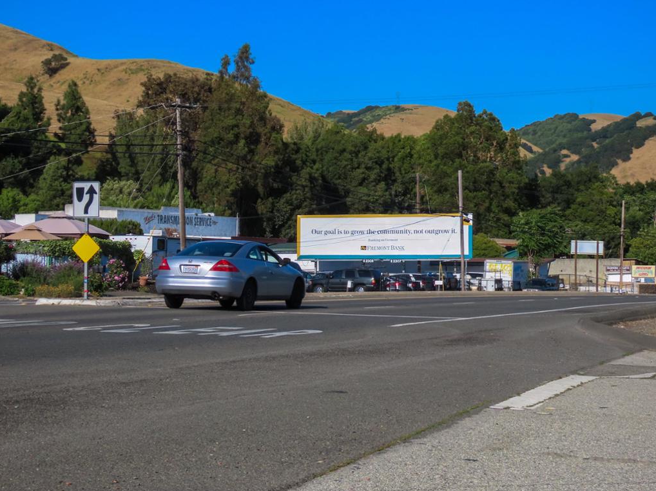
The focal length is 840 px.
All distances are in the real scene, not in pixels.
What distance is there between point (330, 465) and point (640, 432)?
2728 mm

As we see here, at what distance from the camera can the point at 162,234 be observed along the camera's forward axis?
4423 centimetres

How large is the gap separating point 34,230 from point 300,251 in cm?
3327

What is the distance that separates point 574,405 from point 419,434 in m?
2.09

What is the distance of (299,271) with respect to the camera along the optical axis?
2117cm

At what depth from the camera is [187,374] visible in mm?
9001

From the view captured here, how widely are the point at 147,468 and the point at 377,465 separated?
1.47 metres

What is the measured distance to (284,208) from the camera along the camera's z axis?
7825 cm

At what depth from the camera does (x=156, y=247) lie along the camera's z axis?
38.5m

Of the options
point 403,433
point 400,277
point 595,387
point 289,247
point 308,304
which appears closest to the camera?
point 403,433

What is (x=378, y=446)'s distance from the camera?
6038mm

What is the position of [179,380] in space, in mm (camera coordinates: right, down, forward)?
(-1514, 1379, 8587)

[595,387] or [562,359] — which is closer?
[595,387]

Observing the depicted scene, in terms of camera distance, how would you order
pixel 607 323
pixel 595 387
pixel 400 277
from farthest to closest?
pixel 400 277 → pixel 607 323 → pixel 595 387

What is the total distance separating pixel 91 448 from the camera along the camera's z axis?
573 cm

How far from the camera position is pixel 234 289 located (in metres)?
18.1

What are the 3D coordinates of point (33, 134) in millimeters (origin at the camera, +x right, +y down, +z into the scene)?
(-25398, -9604, 72585)

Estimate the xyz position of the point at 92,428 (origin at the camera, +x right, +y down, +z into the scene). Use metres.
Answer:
(-1.77, 1.37, 6.33)

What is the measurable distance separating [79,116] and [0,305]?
60464 millimetres

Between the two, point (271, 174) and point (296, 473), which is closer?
point (296, 473)

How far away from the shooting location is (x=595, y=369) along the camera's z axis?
424 inches

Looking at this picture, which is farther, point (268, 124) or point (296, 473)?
point (268, 124)

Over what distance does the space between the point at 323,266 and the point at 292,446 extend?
61.2 meters
